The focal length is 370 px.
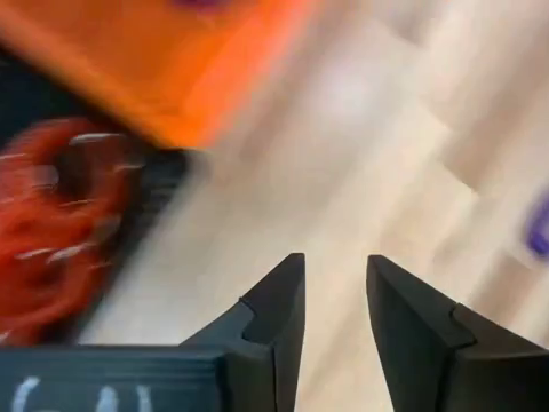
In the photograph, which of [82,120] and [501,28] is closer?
[82,120]

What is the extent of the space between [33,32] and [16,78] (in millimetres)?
58

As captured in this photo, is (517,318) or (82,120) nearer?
(82,120)

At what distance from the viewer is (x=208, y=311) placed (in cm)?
21.6

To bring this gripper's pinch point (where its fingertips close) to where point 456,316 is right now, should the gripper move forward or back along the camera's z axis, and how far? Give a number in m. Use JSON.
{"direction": "back", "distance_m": 0.042}

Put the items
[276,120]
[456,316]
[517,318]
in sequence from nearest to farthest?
[456,316] → [276,120] → [517,318]

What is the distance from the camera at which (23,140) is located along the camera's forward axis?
0.606 ft

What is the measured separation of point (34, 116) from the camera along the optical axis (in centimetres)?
18.6

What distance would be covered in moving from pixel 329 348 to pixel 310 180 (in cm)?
10.7

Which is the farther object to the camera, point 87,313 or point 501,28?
point 501,28

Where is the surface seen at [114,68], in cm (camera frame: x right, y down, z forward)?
(-7.9, -6.8, 19.2)

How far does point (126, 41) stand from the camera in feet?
0.626

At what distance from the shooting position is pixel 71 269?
18.6cm

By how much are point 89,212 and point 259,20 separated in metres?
0.129

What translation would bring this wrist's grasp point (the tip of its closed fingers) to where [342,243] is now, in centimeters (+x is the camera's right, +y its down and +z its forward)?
(2.1, 0.3, 11.5)

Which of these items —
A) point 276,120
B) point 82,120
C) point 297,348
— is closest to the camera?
point 297,348

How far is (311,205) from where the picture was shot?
21.7cm

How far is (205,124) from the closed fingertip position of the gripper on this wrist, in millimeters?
82

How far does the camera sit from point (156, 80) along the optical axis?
19.5 cm

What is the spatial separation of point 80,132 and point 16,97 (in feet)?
0.106

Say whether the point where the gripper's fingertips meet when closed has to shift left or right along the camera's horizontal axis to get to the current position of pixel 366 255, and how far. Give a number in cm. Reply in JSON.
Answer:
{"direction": "right", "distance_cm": 3.7}

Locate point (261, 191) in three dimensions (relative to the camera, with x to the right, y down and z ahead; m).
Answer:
(-0.007, -0.008, 0.212)

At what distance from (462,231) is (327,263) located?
9.5 centimetres

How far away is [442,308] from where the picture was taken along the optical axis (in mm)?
70

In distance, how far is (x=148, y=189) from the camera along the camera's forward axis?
19.6cm

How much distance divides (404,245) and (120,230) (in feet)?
0.538

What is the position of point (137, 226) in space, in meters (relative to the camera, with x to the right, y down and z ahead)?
(-0.070, 0.010, 0.197)
